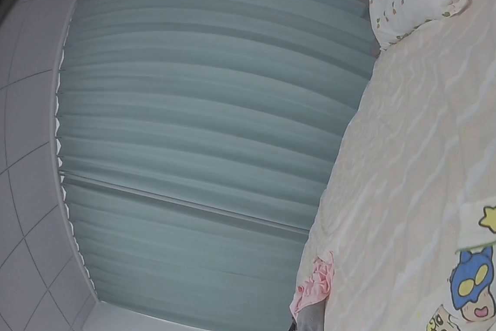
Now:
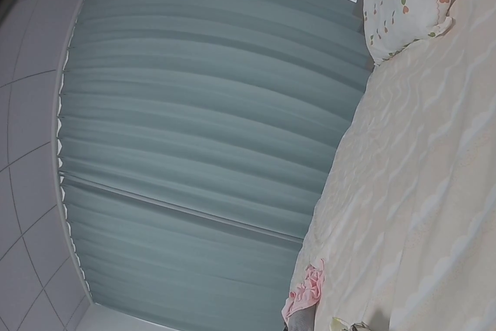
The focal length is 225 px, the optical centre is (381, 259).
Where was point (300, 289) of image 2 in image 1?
[308, 283]
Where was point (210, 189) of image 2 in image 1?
[214, 183]
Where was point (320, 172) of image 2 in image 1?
[328, 162]
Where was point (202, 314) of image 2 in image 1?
[210, 309]
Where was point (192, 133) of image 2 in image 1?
[194, 126]
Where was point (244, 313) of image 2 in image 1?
[252, 307]
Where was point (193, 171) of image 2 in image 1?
[196, 165]
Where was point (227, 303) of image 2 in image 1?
[234, 298]
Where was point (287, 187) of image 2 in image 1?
[293, 178]
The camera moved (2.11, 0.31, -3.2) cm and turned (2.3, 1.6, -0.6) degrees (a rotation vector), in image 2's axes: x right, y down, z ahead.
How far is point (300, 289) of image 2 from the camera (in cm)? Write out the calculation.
Same point in image 1: (308, 283)
Lens distortion: small
With the camera's turn undone = (308, 283) rotated by (-2.3, -1.6, 0.6) degrees = (300, 292)
Disparity in y = 292 − 289 = 3 px, too small to triangulate
Estimated depth ≈ 79.9 cm
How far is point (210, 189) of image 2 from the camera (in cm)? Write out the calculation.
Same point in image 1: (214, 183)
Lens distortion: too large to triangulate
Estimated depth ≈ 133.9 cm
